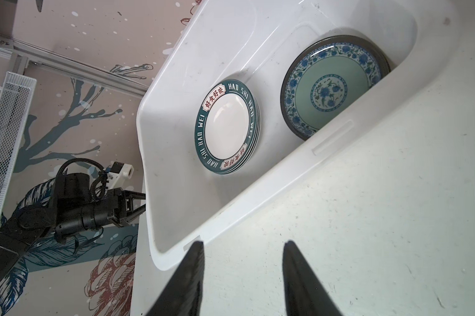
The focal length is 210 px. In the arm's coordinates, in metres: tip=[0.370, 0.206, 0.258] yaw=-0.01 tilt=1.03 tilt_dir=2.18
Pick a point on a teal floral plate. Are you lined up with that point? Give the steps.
Teal floral plate: at (341, 66)
Where the gripper would land if it went straight down: (377, 219)
Error right in the image: about -0.007 m
Error up in the image: about 0.196 m
Image right, in the arm's axes = (cos(yaw), sin(yaw)) = (cos(-0.01), sin(-0.01)) = (1.000, -0.010)
Image up, in the arm's axes = (-sin(yaw), cos(yaw)) = (0.010, 1.000)
Move = error right * image right + error up * image up = -0.007 * (1.000, -0.010) + 0.196 * (0.010, 1.000) = (-0.005, 0.196) m
Target = tip + move = (0.370, 0.206) + (-0.005, 0.196) = (0.365, 0.402) m
Length of the move = sqrt((-0.005)^2 + 0.196^2) = 0.196 m
Lined up (within 0.02 m)? 0.196 >= 0.02, so no
